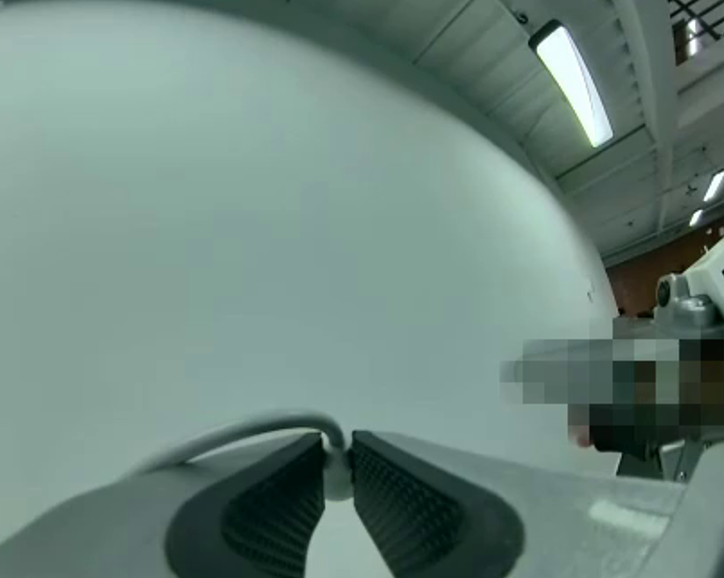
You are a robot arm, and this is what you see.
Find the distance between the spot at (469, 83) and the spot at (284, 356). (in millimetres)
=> Roughly 1761 millimetres.
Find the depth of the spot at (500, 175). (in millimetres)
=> Maybe 1163 millimetres.
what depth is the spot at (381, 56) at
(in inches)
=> It's roughly 37.2 inches from the lens.
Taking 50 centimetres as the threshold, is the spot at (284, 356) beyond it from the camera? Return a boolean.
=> false
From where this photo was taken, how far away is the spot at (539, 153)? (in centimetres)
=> 195.5 centimetres or so.
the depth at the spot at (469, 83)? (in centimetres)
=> I'd estimate 131.3 centimetres.
